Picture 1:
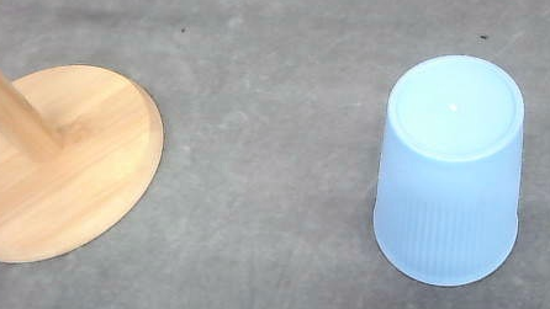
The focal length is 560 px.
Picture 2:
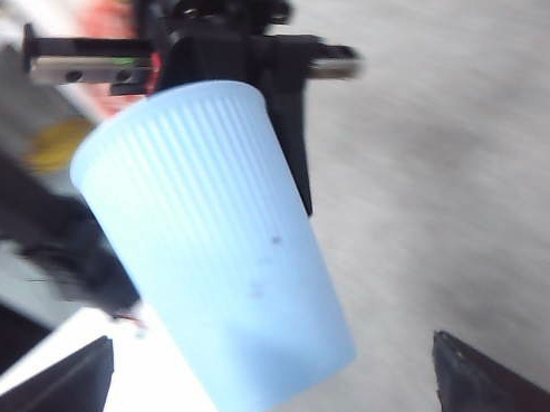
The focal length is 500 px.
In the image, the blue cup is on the left.
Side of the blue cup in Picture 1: right.
